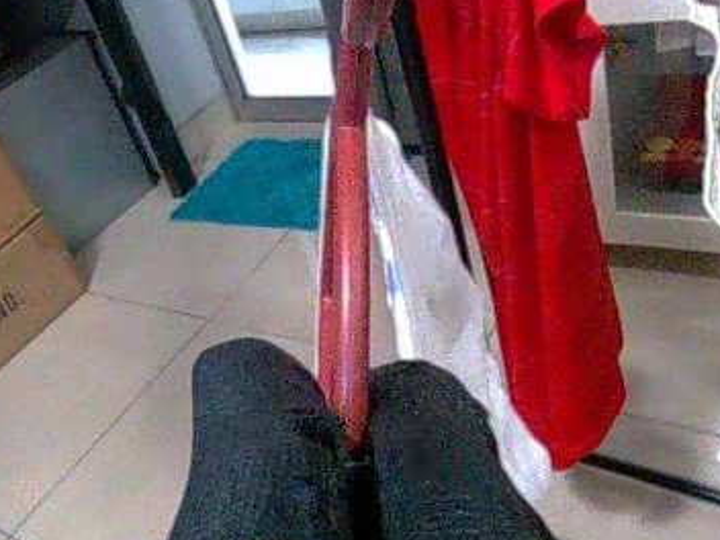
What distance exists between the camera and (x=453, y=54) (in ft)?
2.32

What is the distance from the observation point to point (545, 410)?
0.81m

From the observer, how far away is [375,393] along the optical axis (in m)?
0.09

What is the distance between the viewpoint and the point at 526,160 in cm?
66.6

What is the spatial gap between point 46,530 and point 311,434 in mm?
1366

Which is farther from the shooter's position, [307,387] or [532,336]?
[532,336]

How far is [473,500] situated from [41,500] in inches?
56.26

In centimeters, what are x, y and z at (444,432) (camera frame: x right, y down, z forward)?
(0.8, 1.5, 7.9)

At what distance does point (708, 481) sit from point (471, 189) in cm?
53.4

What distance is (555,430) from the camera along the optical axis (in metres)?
0.81

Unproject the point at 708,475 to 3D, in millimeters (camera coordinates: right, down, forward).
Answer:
(430, 257, 1061)

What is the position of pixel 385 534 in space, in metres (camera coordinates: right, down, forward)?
(0.002, 0.023, 0.071)

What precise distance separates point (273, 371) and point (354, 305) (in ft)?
0.04

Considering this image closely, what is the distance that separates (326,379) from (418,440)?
0.054 ft

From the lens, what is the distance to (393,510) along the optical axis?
0.07m

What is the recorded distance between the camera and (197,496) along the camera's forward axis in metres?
0.07

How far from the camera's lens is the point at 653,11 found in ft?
3.64

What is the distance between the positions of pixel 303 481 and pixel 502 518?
1.7 cm

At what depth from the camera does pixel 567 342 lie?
755mm
